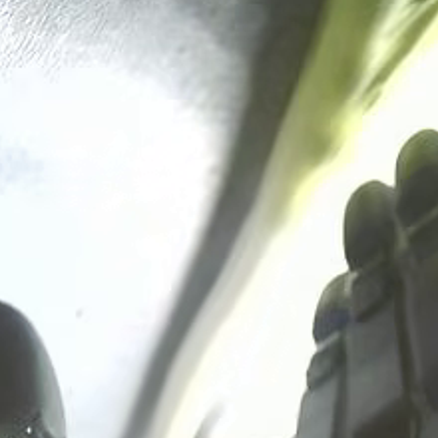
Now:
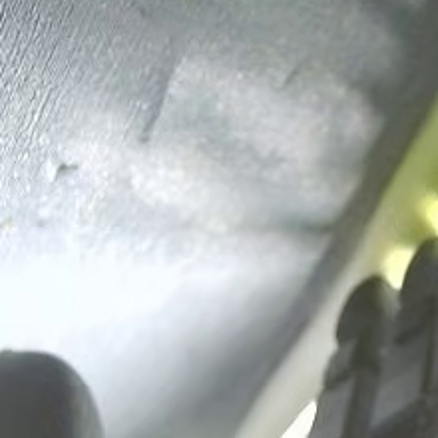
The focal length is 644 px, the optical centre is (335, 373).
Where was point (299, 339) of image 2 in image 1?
[208, 297]
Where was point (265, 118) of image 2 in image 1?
[111, 37]
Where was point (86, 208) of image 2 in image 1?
out of view
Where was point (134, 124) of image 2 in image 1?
out of view
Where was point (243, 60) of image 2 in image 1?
out of view
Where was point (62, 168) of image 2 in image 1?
out of view
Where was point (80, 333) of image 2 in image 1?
out of view
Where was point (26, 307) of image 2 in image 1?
out of view
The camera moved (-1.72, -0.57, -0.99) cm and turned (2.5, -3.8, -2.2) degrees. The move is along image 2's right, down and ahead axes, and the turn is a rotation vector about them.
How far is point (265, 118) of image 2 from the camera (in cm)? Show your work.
Match in image 1: (111, 37)
Lens distortion: small
Without the rotation = (111, 37) rotated by (-2.5, 3.8, 2.2) degrees = (174, 71)
Shift in x = 174 − 265 = -91 px
Pixels from centre = 174 − 335 = -161 px
Depth = (focal length × move right − pixels from centre × move ahead) / shift = (644 × (-1.72) − (-161) × (-0.99)) / (-91) = (-1107.68 − 159.39) / (-91) = -1267.07 / (-91) = 13.9 cm
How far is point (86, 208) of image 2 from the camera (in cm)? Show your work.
Match in image 1: out of view, so can't triangulate
Depth by eye ≈ 13.6 cm
